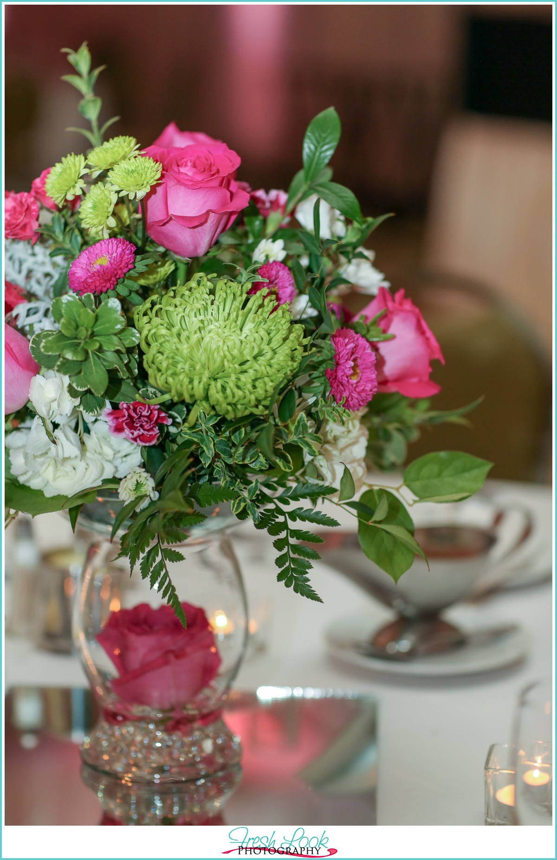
which one closer to camera, the clear glass vase at pixel (161, 668) or the white saucer at pixel (428, 663)?
A: the clear glass vase
B: the white saucer
Answer: A
What is the direct line distance between the floral centerpiece at pixel (210, 352) and the white saucer at pixel (428, 663)?
A: 1107 mm
B: 450 mm
C: 706 mm
Answer: B
How far does the camera sit from the glass votive holder at pixel (499, 784)?
A: 836 mm
B: 1693 mm
Answer: A
How far from the camera would you say the floral centerpiece at pixel (210, 352) is?
A: 737 mm
B: 463 mm
C: 182 mm
D: 291 mm
Answer: A
How far from the camera would you say pixel (27, 584) is?
A: 2519 mm
B: 1150 mm
Answer: B
Report the point-to-point distance between the glass votive holder at pixel (499, 784) and pixel (371, 526).
A: 61 mm
B: 196 mm
C: 110 mm
D: 34 mm
Answer: B
What's the straight distance from the clear glass vase at pixel (161, 668) over to pixel (27, 584)?
A: 314 mm
B: 635 mm
Answer: A
From this vantage point, how far off is pixel (209, 550)?
A: 4156 mm
B: 1941 mm
C: 423 mm
D: 906 mm
Answer: D
